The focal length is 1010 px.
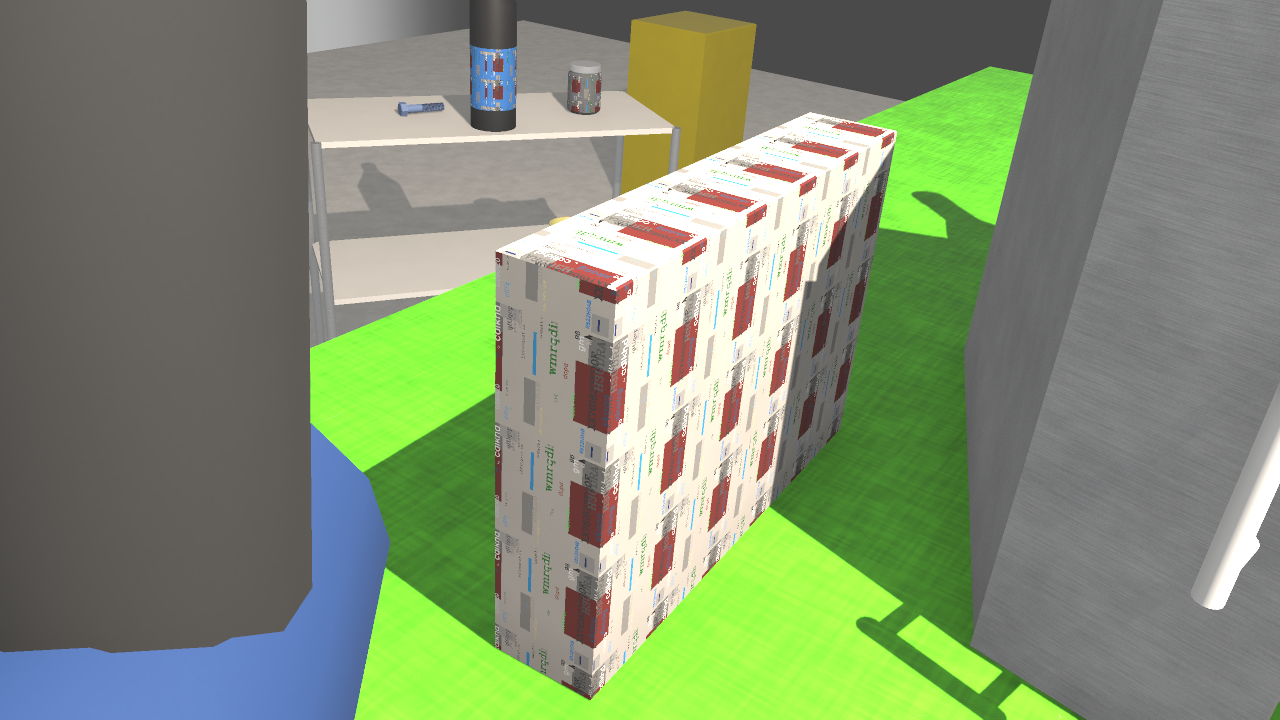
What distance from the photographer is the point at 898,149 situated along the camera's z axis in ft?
4.055

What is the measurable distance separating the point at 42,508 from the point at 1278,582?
388mm

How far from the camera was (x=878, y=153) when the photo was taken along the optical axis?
535mm

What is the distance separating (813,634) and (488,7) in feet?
5.225

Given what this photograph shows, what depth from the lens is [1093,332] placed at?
386mm

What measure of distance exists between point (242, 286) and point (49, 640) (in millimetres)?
67

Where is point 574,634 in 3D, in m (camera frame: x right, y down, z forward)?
(-0.027, 0.115, 0.420)

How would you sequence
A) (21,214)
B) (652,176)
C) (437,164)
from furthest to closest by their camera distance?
1. (437,164)
2. (652,176)
3. (21,214)

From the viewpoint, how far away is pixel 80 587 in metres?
0.160

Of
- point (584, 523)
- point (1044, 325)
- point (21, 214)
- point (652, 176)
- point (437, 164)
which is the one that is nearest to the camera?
point (21, 214)

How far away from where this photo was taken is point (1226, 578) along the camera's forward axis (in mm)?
341

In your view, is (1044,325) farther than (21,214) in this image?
Yes

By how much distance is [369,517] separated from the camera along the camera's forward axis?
0.250 m

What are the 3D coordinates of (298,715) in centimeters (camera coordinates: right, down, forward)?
(-6.3, 6.6, 18.6)

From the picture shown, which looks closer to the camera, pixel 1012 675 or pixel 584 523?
pixel 584 523

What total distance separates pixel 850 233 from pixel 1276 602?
0.854 feet

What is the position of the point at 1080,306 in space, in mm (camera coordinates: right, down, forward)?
(170, -21, 387)

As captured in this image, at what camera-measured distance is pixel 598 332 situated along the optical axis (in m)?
0.351

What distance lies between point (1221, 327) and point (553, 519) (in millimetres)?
254

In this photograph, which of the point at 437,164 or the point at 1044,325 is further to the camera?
the point at 437,164

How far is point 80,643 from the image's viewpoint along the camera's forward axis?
0.165 meters

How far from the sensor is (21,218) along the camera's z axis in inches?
5.15

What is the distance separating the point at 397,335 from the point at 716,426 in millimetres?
334
